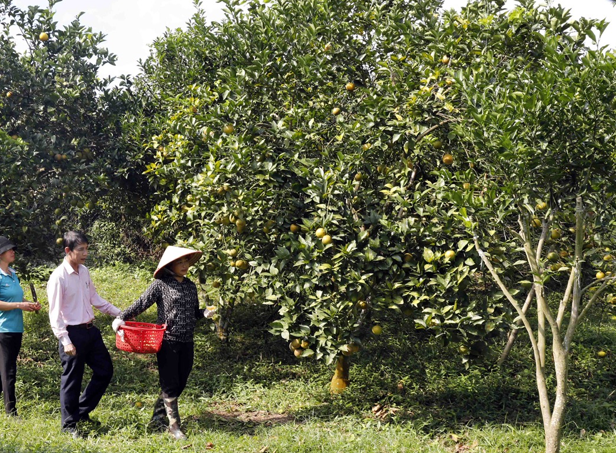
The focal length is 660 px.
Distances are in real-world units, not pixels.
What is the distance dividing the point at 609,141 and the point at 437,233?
1611 mm

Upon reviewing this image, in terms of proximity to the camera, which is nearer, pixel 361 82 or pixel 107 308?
pixel 107 308

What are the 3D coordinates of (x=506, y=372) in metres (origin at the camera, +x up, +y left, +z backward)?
(-1.44, -1.97, -6.67)

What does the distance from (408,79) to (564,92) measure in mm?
1572

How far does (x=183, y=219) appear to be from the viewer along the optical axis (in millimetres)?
7052

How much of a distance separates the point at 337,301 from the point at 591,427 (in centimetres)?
229

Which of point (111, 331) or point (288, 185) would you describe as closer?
point (288, 185)

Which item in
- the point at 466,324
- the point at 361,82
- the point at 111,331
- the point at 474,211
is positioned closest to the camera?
the point at 474,211

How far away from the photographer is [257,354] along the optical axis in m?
7.31

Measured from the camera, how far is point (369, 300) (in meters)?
5.65

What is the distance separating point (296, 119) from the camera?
580cm

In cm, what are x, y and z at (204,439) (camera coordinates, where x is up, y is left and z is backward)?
(-161, 79, -502)

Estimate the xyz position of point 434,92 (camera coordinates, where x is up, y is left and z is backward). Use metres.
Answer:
(1.11, -1.04, -5.49)

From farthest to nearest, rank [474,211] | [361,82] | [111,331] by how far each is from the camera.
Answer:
[111,331] > [361,82] > [474,211]

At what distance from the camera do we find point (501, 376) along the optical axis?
257 inches

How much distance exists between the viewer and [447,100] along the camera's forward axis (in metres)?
5.29

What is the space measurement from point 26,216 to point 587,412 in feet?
18.2

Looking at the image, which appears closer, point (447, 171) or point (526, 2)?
point (447, 171)

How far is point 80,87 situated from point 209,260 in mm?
2728

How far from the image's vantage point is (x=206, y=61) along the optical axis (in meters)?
7.68

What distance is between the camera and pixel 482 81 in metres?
4.58

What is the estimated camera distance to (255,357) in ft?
23.7

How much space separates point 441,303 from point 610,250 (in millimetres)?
1318
